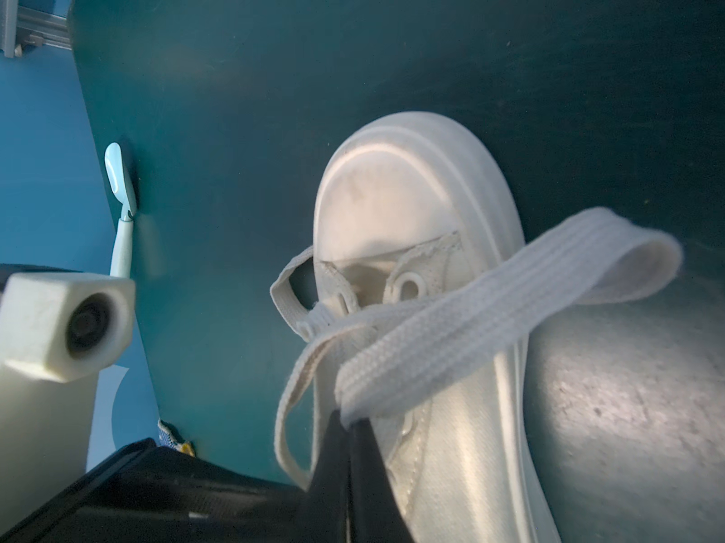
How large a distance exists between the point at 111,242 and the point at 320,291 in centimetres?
53.9

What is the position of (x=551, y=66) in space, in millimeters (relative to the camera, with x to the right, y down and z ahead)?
(71, -72, 114)

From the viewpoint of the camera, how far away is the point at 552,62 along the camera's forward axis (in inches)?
4.48

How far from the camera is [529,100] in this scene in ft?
0.395

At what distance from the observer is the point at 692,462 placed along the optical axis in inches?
4.79

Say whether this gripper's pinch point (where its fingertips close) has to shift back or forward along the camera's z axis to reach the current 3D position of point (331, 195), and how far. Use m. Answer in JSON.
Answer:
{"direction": "forward", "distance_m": 0.026}

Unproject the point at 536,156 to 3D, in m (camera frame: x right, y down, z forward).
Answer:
(0.069, -0.043, 0.124)

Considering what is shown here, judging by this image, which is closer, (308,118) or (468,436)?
(468,436)

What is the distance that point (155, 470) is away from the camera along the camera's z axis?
4.17 inches

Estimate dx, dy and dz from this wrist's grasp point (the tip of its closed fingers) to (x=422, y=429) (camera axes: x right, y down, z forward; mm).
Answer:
(27, 6, 10)

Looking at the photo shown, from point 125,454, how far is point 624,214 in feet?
0.655

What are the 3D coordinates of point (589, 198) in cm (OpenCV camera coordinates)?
(8.4, -2.6, 11.8)

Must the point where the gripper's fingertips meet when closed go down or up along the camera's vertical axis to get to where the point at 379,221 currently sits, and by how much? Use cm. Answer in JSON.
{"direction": "up", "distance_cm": 6.1}

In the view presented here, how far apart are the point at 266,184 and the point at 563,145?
0.608 ft

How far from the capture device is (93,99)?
430 millimetres

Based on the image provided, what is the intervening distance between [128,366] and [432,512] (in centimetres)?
62.3

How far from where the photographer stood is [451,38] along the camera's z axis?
130 mm

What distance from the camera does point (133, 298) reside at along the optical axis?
0.379ft

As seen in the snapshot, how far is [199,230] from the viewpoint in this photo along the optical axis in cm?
30.5

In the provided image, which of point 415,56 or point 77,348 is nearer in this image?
point 77,348

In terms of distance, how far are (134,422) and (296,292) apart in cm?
53.5

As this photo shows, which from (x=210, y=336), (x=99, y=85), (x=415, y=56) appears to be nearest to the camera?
(x=415, y=56)

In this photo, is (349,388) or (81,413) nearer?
(349,388)

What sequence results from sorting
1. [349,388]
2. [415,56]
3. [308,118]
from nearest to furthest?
[349,388], [415,56], [308,118]

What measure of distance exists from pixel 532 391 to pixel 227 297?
0.260 meters

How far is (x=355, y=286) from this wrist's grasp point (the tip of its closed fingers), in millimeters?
49

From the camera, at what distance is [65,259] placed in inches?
17.97
